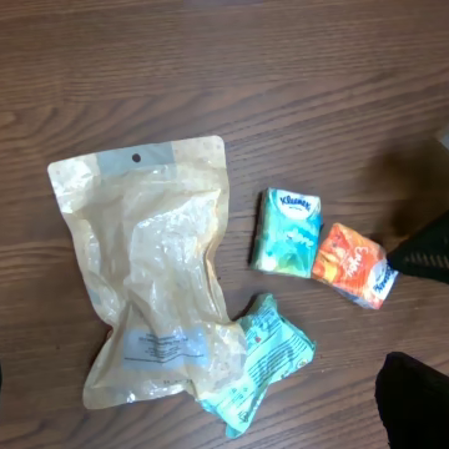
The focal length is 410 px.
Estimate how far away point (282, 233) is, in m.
0.36
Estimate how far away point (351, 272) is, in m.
0.36
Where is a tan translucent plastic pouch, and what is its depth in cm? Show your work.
Pixel: (140, 193)
Edge pixels: (134, 147), (168, 395)
Apparent span = √((168 - 134)² + (395 - 147)²) = 250 px
True span ≈ 21.5 cm
Distance from the camera = focal length × true span / apparent span = 410 × 21.5 / 250 = 35.3 cm
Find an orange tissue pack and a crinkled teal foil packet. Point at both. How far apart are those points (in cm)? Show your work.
Orange tissue pack: at (351, 266), depth ≈ 36.6 cm
Crinkled teal foil packet: at (281, 349), depth ≈ 34.9 cm
Difference across the image ≈ 9.7 cm
Depth difference = 36.6 - 34.9 = 1.7 cm
Straight-line distance = √(difference across the image² + depth difference²) = √(9.7² + 1.7²) = 9.8 cm
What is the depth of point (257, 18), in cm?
39.5
